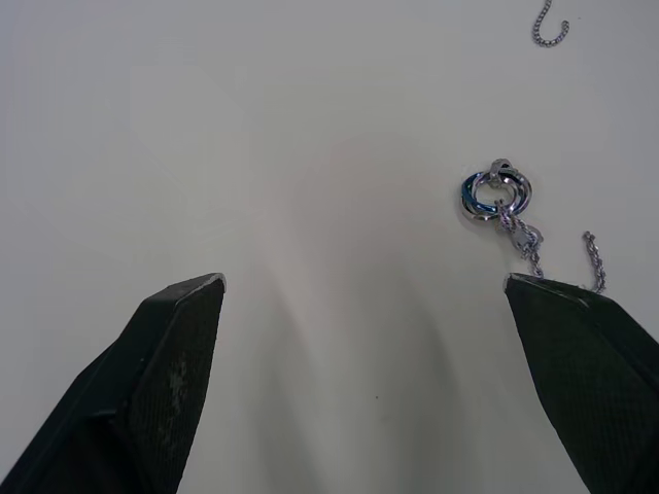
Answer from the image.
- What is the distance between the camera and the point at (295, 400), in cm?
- 13.1 cm.
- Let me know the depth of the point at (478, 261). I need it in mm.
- 140 mm.
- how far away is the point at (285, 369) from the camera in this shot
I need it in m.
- 0.135 m.
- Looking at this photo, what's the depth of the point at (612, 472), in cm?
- 6.3 cm.
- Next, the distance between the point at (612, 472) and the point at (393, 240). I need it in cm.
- 9.5 cm.
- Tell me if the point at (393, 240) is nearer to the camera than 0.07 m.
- Nope.
